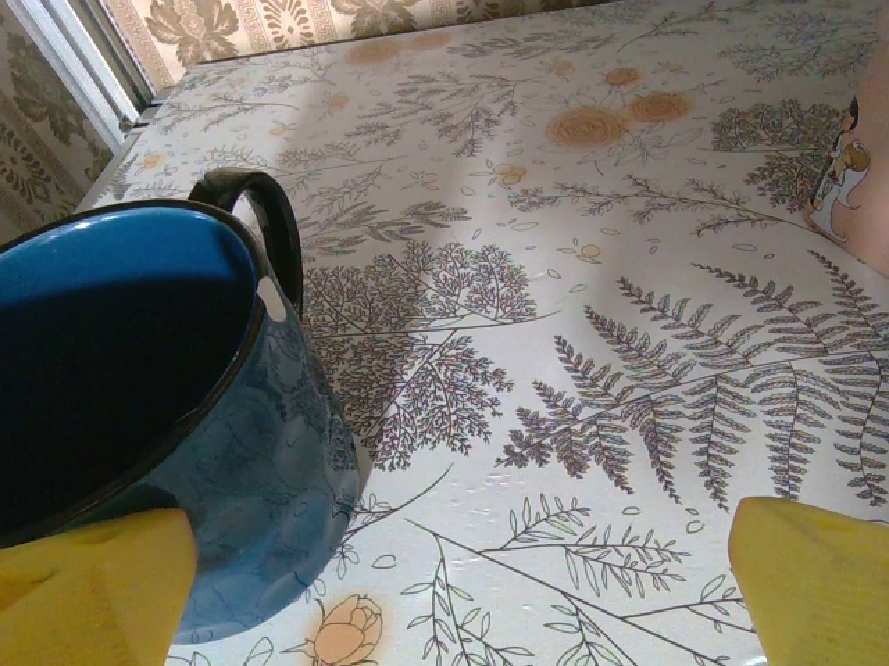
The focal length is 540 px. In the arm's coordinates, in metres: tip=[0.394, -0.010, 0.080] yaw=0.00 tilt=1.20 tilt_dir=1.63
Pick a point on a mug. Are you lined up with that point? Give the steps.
Mug: at (161, 375)
Going straight down, the gripper lands at: (492, 628)
Offset right in the picture: about -0.091 m
Offset up in the picture: about 0.061 m
Picture right, in the arm's axes = (cos(yaw), sin(yaw)) = (cos(0.00), sin(0.00)) = (1.000, 0.000)
Picture up, in the arm's axes = (-sin(yaw), cos(yaw)) = (0.000, 1.000)
Move = offset right * picture right + offset up * picture up = -0.091 * (1.000, 0.000) + 0.061 * (0.000, 1.000) = (-0.091, 0.061) m
New position = tip + move = (0.394, -0.010) + (-0.091, 0.061) = (0.303, 0.051) m
Distance to move = sqrt((-0.091)^2 + 0.061^2) = 0.110 m
Lined up (within 0.02 m)? 0.110 >= 0.02, so no
